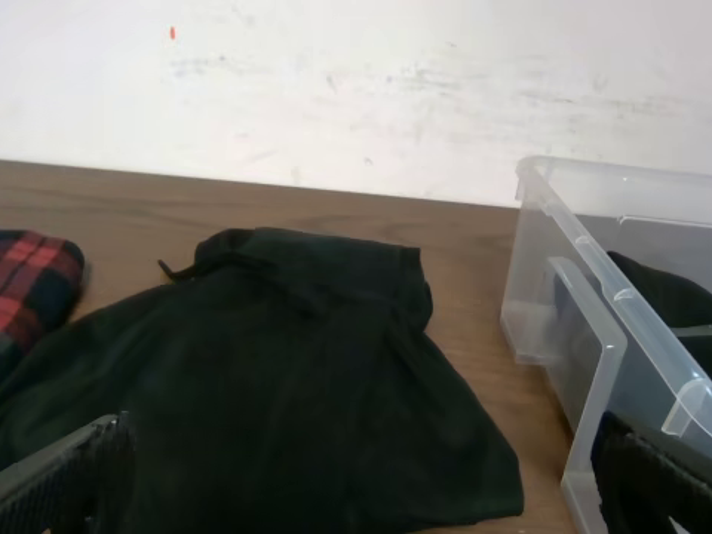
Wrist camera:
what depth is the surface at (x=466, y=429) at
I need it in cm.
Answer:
27.4
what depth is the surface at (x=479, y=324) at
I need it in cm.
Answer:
41.7
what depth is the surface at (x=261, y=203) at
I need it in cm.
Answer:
57.3
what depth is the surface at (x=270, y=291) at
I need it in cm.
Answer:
34.7
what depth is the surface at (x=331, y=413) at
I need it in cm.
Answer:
26.4
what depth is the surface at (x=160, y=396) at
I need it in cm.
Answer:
25.8
